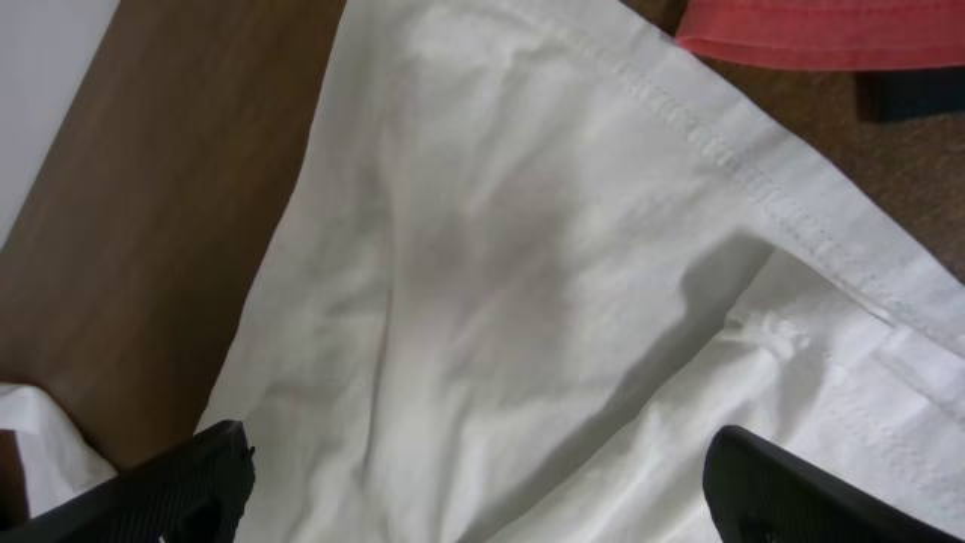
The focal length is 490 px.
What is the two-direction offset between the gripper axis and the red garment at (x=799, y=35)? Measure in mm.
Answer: right by 89, up by 75
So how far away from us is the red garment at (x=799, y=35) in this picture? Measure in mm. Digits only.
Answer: 134
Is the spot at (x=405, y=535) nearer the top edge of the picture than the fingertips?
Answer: no
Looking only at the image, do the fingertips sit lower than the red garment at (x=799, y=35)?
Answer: yes
